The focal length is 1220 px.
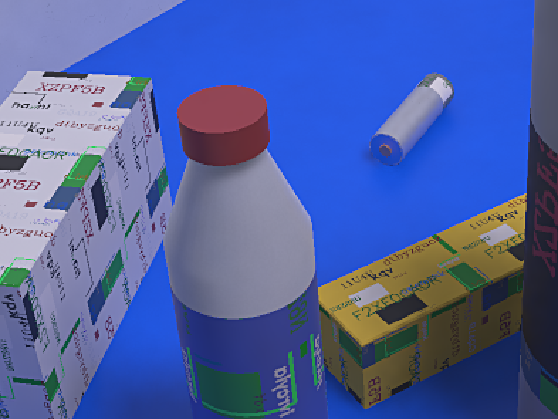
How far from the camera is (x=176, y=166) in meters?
0.687

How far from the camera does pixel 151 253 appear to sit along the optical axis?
61.7cm

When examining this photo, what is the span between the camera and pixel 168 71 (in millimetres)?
775

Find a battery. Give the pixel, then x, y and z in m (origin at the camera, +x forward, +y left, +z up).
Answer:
[411, 120], at (0.671, -0.073, 0.049)

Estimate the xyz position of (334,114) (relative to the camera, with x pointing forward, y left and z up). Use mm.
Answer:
(718, -33, 56)

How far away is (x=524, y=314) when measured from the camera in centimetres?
46.3

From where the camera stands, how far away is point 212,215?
410 millimetres

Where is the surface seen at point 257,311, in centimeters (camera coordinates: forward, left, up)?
(42.4, 0.7, -3.5)

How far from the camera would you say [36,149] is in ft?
1.807

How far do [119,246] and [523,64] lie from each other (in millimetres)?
303

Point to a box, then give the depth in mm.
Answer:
(29, 256), 488 mm

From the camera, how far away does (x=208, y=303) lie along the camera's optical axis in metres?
0.423

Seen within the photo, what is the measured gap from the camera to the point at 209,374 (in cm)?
44.6

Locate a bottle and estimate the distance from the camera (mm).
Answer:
(247, 307), 422 mm
